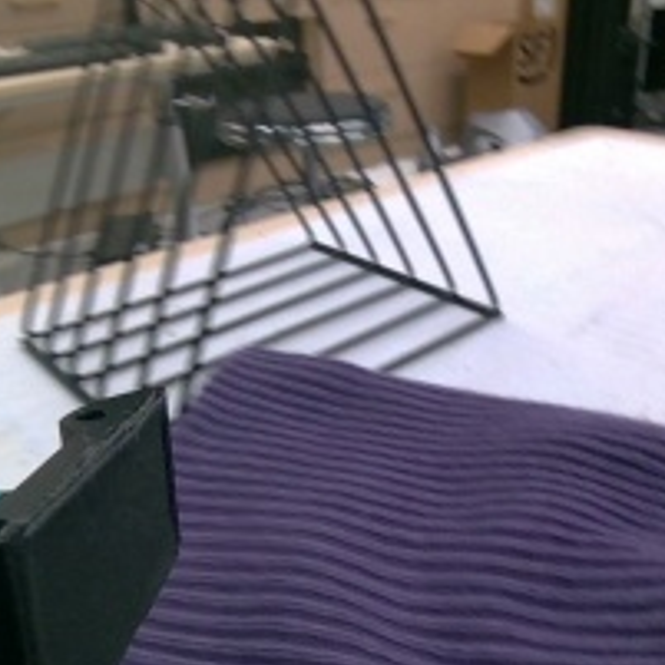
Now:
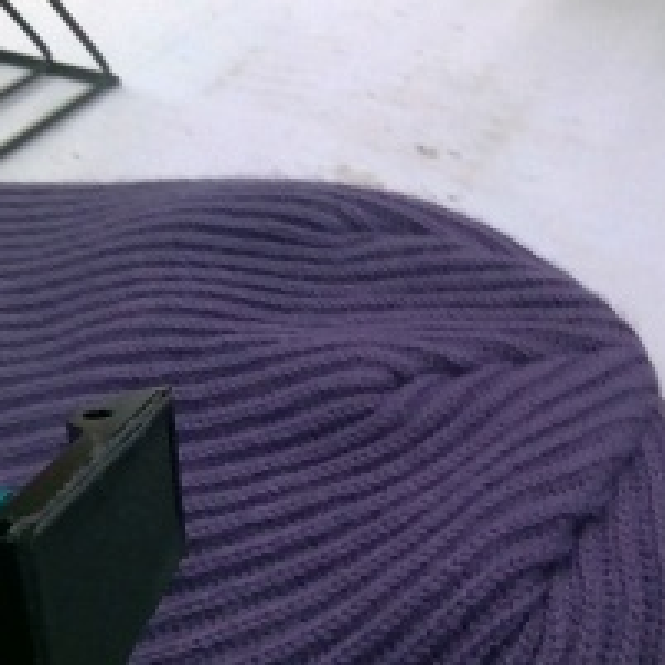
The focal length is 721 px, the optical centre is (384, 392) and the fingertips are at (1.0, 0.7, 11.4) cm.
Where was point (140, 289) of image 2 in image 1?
[532, 485]
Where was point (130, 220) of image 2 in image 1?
[525, 430]
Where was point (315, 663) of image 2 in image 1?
out of view
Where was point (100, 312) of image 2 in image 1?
[501, 495]
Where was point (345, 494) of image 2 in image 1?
out of view
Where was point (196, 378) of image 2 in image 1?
[571, 563]
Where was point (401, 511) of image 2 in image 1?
out of view
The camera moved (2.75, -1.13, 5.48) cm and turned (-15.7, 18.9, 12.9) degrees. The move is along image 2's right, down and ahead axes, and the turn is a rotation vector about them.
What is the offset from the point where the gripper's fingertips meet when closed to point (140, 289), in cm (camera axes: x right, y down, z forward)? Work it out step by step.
Same point in image 1: (532, 485)
Lens distortion: small
With the camera's turn undone = (532, 485) rotated by (15.7, -18.9, -12.9) degrees = (287, 278)
Parallax in x = 287 - 140 = 147 px
Pixels from centre = 287 - 384 = -97 px
Depth = (focal length * move right - pixels from centre * move ahead) / parallax = (721 * 2.75 - (-97) * 5.48) / 147 = (1982.75 - (-531.56)) / 147 = 2514.31 / 147 = 17.1 cm
Right of the camera = (x - centre x) * depth / focal length = (140 - 384) * 17.1 / 721 = -5.8 cm
Down from the camera = (y - centre y) * depth / focal length = (289 - 392) * 17.1 / 721 = -2.4 cm
Offset = (right, down, depth) - fingertips = (-5.8, -2.4, 17.1) - (1.0, 0.7, 11.4) = (-6.8, -3.1, 5.7) cm
Between the fingers? no
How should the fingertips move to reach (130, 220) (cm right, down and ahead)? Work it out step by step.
Same point in image 1: (525, 430)
Lens distortion: small
With the camera's turn undone = (525, 430) rotated by (15.7, -18.9, -12.9) degrees = (268, 224)
Parallax in x = 268 - 130 = 138 px
Pixels from centre = 268 - 384 = -116 px
Depth = (focal length * move right - pixels from centre * move ahead) / parallax = (721 * 2.75 - (-116) * 5.48) / 138 = (1982.75 - (-635.68)) / 138 = 2618.43 / 138 = 19.0 cm
Right of the camera = (x - centre x) * depth / focal length = (130 - 384) * 19.0 / 721 = -6.7 cm
Down from the camera = (y - centre y) * depth / focal length = (220 - 392) * 19.0 / 721 = -4.5 cm
Offset = (right, down, depth) - fingertips = (-6.7, -4.5, 19.0) - (1.0, 0.7, 11.4) = (-7.7, -5.2, 7.6) cm
Between the fingers? no
